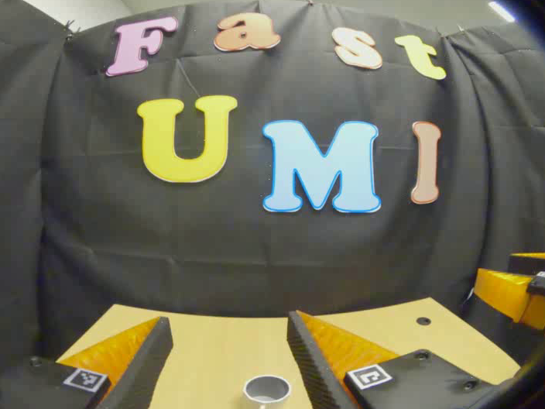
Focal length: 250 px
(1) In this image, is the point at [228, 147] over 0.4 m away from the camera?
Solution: Yes.
